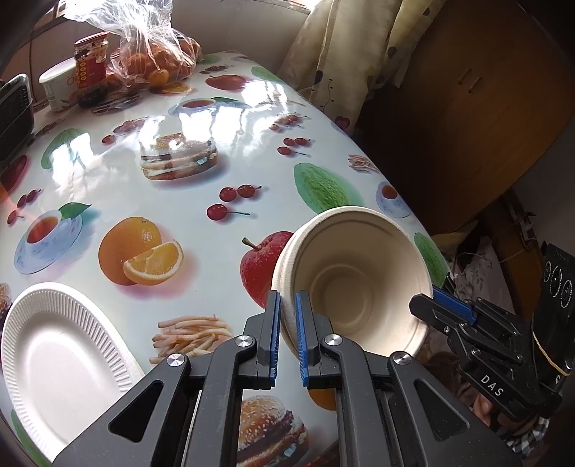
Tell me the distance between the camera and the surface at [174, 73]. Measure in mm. 279 millimeters.
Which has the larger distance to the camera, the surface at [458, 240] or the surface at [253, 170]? The surface at [458, 240].
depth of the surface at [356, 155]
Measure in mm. 335 millimeters.
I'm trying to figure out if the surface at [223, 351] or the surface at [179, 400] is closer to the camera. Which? The surface at [179, 400].
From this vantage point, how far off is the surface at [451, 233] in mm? 779 millimeters.
